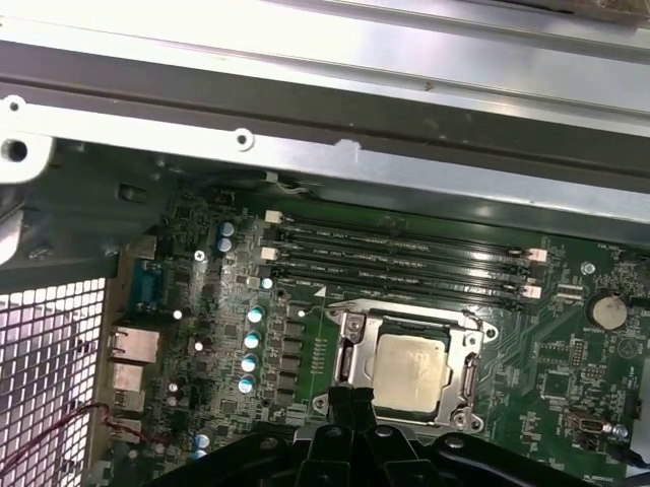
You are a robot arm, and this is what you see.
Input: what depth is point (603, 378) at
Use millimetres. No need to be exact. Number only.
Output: 240
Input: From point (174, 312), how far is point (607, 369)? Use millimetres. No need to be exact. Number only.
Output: 258
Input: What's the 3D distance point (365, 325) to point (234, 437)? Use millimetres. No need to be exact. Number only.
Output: 104
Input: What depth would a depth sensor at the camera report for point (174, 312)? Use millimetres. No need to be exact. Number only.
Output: 225
